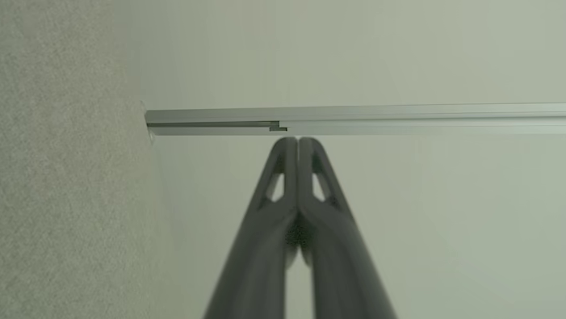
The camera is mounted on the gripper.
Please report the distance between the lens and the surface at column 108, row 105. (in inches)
12.8

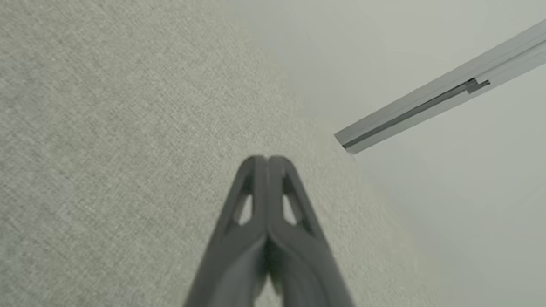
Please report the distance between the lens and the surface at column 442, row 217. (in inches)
32.2

